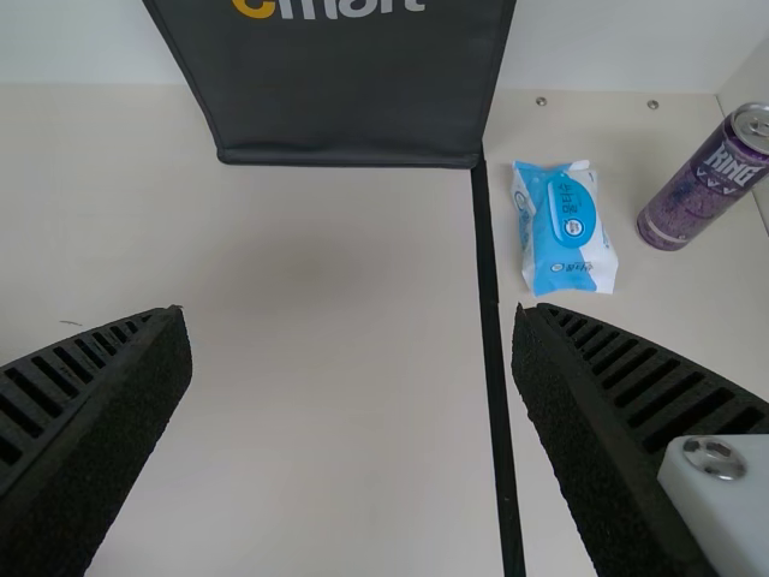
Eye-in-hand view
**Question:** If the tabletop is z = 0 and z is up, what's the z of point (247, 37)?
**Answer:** Its height is 0.163 metres.

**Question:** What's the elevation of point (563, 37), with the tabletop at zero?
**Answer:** Its height is 0.071 metres.

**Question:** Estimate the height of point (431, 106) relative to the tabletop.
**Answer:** Its height is 0.084 metres.

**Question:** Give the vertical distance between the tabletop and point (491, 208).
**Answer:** Its height is 0.000 metres.

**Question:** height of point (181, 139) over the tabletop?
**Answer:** It's 0.000 metres up.

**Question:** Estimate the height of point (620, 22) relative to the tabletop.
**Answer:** It's 0.091 metres up.

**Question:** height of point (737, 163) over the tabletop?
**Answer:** It's 0.135 metres up.

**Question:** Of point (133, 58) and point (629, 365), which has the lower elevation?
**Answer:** It's point (133, 58).

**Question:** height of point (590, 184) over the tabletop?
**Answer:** It's 0.054 metres up.

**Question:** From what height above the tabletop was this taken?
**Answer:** The camera is at 0.432 metres.

